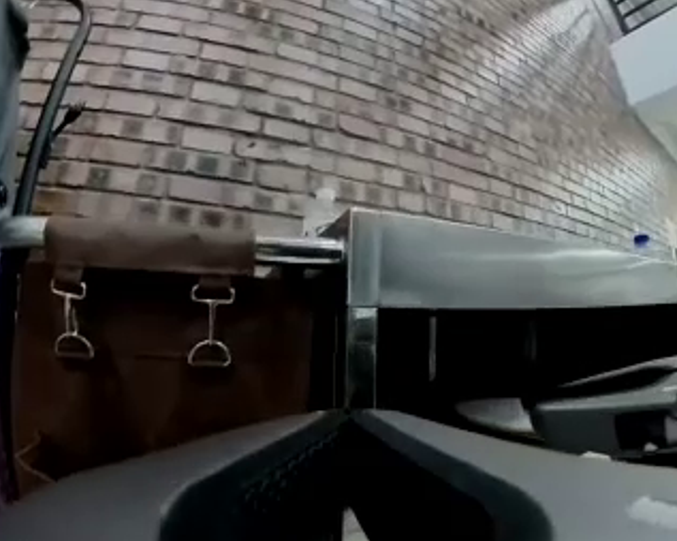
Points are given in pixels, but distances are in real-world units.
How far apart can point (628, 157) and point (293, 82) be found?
220.0 centimetres

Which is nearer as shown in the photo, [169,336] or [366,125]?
[169,336]

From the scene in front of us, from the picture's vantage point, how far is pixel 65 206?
1.767ft

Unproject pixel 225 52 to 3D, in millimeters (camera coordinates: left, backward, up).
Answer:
(287, -687, 542)

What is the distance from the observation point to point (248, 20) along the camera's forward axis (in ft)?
2.349

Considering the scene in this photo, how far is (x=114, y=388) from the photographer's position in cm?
21.3

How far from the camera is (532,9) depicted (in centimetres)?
135.2

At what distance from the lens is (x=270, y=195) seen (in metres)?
0.706

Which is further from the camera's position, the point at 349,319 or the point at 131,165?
the point at 131,165

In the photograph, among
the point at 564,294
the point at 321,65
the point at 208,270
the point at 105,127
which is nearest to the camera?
the point at 208,270

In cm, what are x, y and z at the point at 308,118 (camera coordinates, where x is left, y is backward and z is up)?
(7.7, -75.9, 38.1)

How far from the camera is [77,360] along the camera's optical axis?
204 millimetres

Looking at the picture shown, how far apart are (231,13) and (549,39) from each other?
5.689ft

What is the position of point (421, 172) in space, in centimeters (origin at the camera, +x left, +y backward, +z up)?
(-23.8, -87.8, 28.1)

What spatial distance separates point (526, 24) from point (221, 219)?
181.6cm

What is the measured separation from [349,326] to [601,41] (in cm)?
320.3

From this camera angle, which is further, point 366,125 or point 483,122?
point 483,122

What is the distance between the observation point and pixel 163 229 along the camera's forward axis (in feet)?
0.696

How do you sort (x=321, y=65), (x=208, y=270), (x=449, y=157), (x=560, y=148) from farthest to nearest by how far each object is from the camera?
(x=560, y=148) > (x=449, y=157) > (x=321, y=65) > (x=208, y=270)

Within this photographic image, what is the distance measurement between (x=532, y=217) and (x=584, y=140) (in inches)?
29.85

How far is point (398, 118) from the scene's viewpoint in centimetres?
86.7

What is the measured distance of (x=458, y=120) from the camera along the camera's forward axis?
0.963 m

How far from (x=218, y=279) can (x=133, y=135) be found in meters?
0.599
